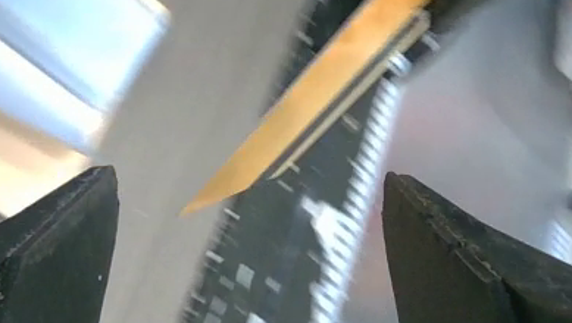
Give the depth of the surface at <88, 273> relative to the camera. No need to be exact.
About 123 millimetres
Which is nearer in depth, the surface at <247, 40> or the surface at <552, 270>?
The surface at <552, 270>
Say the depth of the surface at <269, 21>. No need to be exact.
About 467 millimetres
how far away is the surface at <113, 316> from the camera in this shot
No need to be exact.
About 366 millimetres
